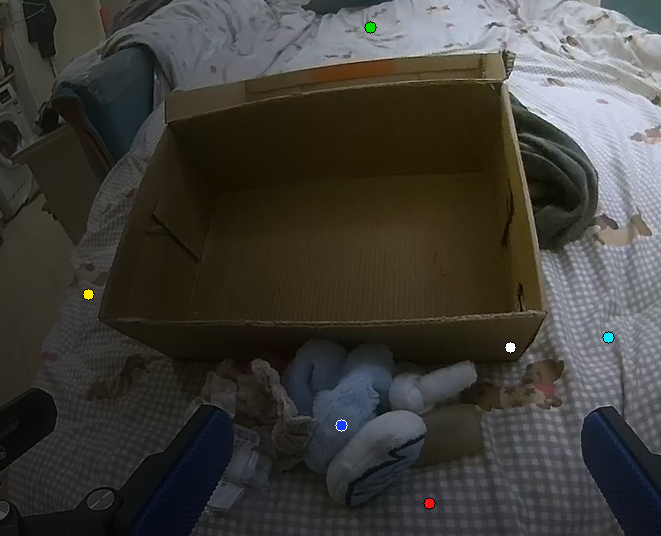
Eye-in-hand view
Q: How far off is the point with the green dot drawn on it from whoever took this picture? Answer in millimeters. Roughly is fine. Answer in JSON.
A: {"estimate_mm": 1165}
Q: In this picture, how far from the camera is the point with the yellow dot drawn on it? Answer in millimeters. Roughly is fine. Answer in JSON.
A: {"estimate_mm": 441}
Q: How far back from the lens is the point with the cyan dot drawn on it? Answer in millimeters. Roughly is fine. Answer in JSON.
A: {"estimate_mm": 257}
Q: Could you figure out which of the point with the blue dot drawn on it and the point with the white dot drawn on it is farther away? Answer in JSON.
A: {"estimate": "point with the white dot drawn on it"}
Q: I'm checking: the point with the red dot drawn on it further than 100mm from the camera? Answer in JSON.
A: {"estimate": true}
